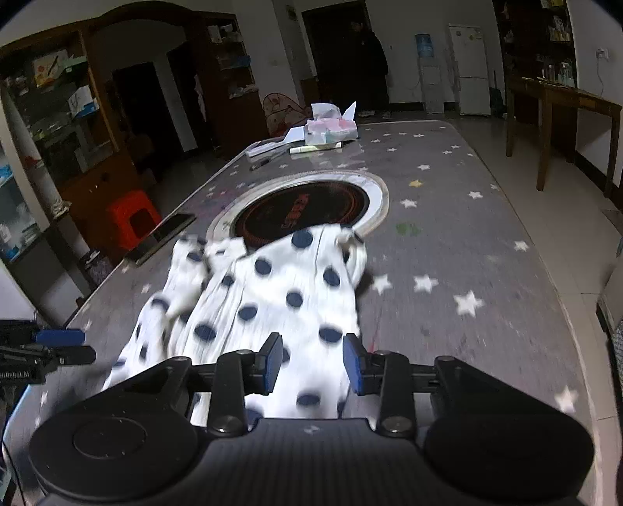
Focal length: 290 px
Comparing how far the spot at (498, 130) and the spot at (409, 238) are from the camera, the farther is the spot at (498, 130).
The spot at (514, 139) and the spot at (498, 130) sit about 0.41 m from each other.
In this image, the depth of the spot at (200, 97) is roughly 3.28 m.
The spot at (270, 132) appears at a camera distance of 3.86 m.
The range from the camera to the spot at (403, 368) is 0.08 m.
